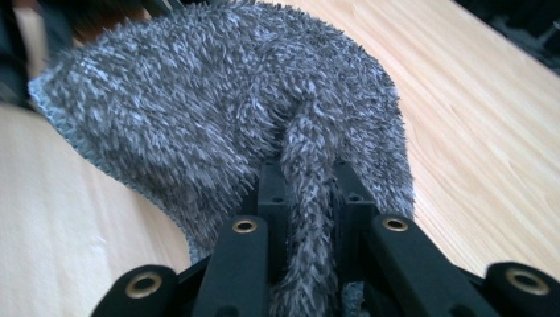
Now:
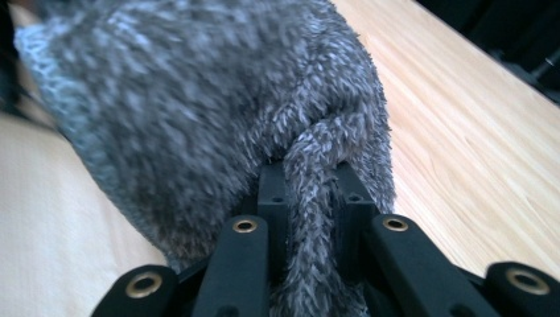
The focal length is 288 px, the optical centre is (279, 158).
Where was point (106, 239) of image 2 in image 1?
[92, 217]
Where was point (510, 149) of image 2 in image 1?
[496, 116]
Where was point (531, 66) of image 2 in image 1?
[538, 31]
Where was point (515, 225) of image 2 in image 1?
[496, 189]
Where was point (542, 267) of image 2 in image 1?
[519, 228]
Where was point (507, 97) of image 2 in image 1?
[498, 62]
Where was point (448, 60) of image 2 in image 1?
[437, 27]
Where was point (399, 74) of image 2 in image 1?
[385, 45]
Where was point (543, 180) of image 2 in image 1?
[528, 145]
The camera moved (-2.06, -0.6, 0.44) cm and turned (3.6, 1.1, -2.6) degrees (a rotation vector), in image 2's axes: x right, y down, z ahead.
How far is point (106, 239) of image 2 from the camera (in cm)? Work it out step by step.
Match in image 1: (92, 217)
Lens distortion: small
Corrected for the turn = (92, 217) rotated by (-3.6, -1.1, 2.6) degrees = (78, 228)
Parallax in x = 78 - 106 = -28 px
Pixels from centre = 78 - 279 = -201 px
Depth = (focal length * move right - pixels from centre * move ahead) / parallax = (288 * (-2.06) - (-201) * 0.44) / (-28) = (-593.28 - (-88.44)) / (-28) = -504.84 / (-28) = 18.0 cm
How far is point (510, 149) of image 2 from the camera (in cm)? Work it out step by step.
Match in image 1: (496, 116)
Lens distortion: small
Corrected for the turn = (496, 116) rotated by (-3.6, -1.1, 2.6) degrees = (487, 144)
Parallax in x = 487 - 510 = -23 px
Pixels from centre = 487 - 279 = 208 px
Depth = (focal length * move right - pixels from centre * move ahead) / parallax = (288 * (-2.06) - 208 * 0.44) / (-23) = (-593.28 - 91.52) / (-23) = -684.8 / (-23) = 29.8 cm
